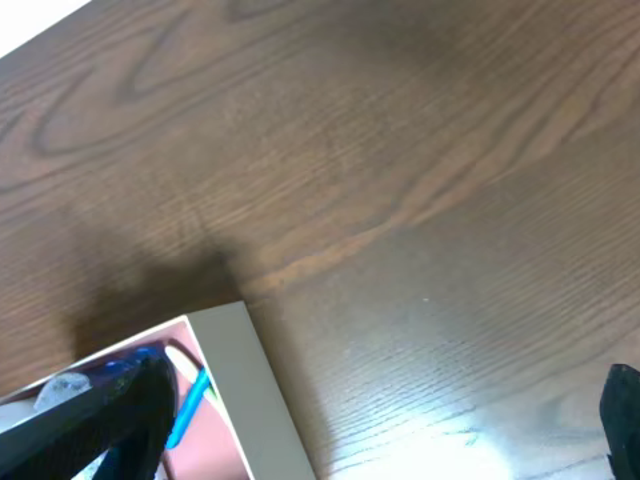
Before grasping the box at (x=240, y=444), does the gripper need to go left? Yes
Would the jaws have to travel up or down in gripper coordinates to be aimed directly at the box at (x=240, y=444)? Down
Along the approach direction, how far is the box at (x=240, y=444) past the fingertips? Around 143 mm
